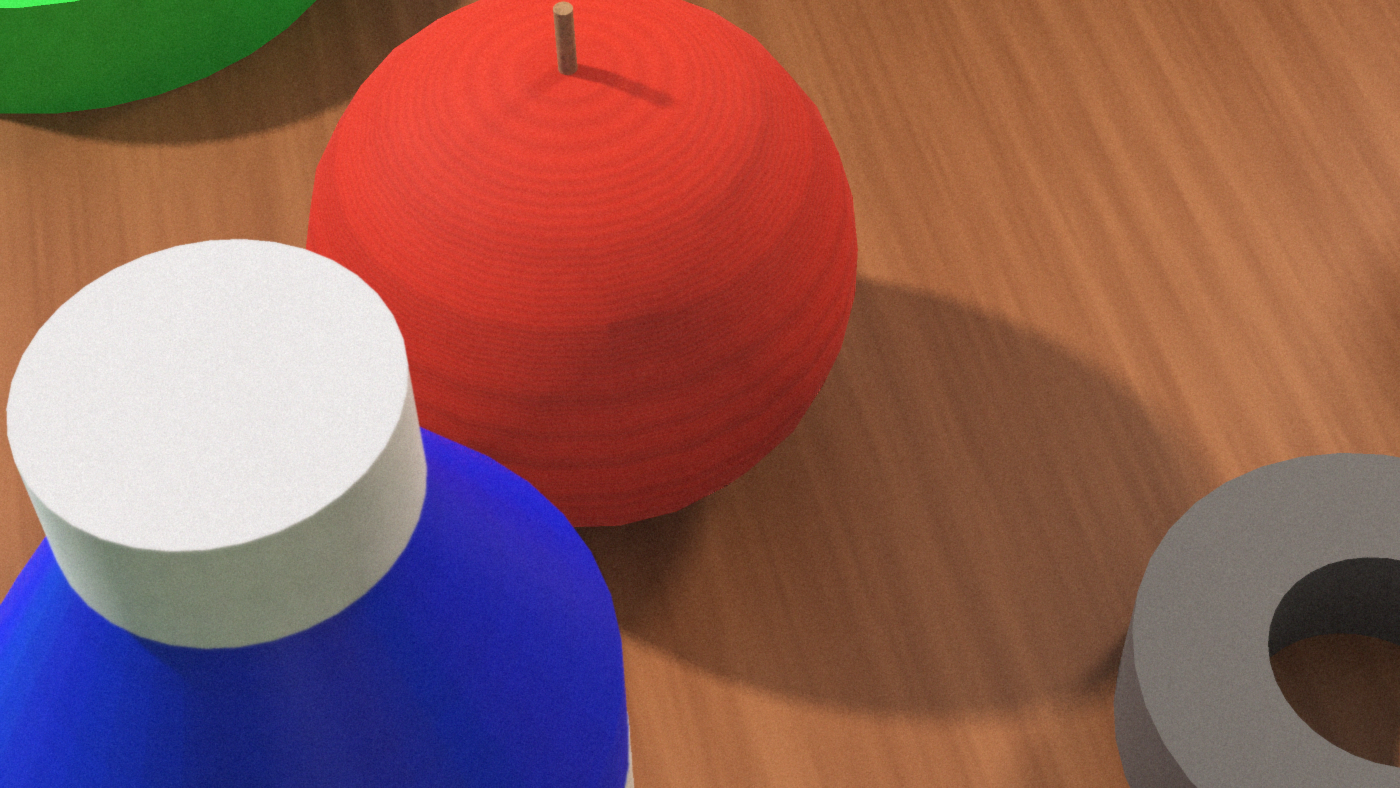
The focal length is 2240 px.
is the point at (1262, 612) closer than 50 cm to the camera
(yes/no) Yes
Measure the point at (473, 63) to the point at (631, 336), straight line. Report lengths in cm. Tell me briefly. Roughly 4.3 cm.
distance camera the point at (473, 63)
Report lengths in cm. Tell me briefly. That's 29.0 cm.
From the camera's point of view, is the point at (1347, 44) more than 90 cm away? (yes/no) No
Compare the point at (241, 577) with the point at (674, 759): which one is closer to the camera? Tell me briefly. Pretty sure it's the point at (241, 577).
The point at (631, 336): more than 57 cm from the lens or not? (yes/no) No
